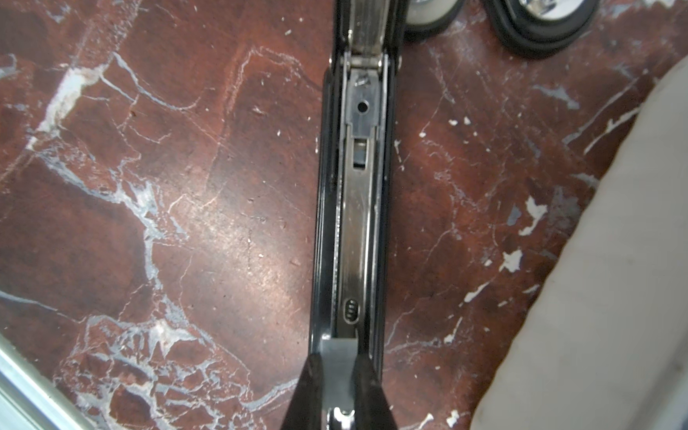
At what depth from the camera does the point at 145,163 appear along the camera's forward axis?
0.124 m

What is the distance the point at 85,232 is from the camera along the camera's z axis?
0.128 m

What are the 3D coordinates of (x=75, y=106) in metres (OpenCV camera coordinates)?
(-0.128, -0.048, 0.121)

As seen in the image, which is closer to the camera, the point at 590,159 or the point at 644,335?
the point at 644,335

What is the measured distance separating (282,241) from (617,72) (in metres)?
0.166

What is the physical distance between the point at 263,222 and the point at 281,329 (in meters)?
0.052

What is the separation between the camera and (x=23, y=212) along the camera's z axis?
0.415 feet

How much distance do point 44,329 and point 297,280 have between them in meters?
0.137

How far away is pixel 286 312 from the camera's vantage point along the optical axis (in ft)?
0.434

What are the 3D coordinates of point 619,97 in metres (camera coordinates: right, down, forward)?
(0.121, -0.049, 0.122)

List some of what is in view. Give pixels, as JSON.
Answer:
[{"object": "opened stapler", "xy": [352, 221]}]

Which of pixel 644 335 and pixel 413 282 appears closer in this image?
pixel 644 335

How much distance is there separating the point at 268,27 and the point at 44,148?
122 millimetres

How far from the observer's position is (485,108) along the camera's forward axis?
0.122 metres

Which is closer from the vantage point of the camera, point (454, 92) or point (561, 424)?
point (561, 424)

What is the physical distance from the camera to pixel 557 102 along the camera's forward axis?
12.2 cm

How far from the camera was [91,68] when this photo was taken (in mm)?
120

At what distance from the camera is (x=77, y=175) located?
0.409 feet
